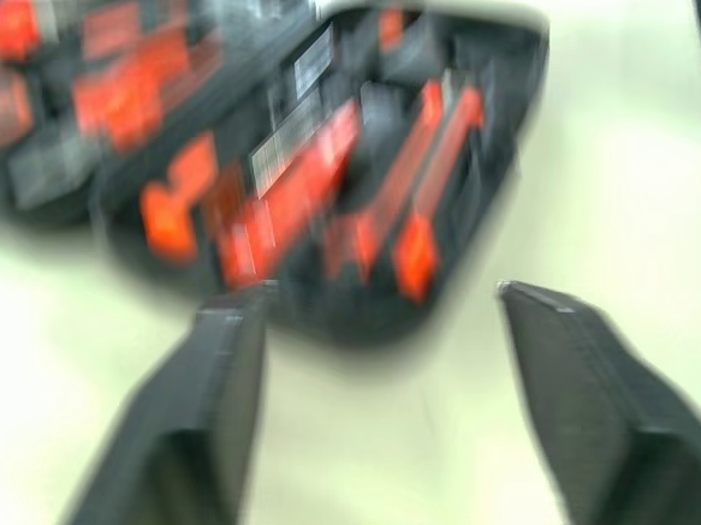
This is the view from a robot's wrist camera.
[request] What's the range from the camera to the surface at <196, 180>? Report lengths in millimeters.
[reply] 186 millimeters
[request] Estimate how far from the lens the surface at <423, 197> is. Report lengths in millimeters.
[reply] 174 millimeters
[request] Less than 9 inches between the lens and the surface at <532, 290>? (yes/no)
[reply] yes
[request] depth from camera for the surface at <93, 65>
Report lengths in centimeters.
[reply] 23.4 centimeters
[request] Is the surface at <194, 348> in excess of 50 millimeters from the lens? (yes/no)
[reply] yes
